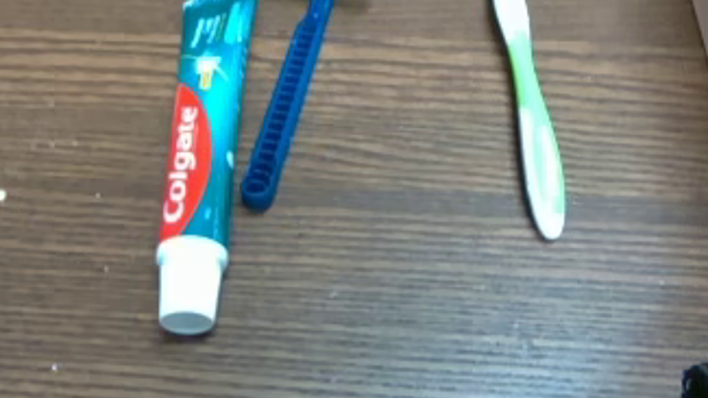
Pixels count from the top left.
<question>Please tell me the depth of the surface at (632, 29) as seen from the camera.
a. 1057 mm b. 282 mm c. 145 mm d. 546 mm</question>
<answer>b</answer>
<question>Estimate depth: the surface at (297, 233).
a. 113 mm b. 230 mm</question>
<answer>b</answer>
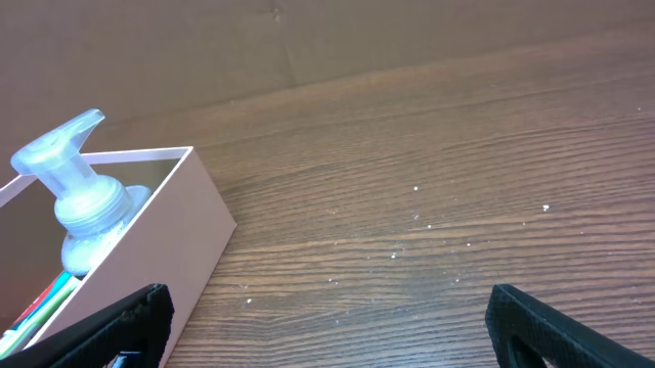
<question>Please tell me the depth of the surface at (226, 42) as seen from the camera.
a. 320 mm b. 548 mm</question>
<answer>b</answer>
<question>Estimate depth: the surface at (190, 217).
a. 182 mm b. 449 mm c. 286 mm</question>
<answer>c</answer>
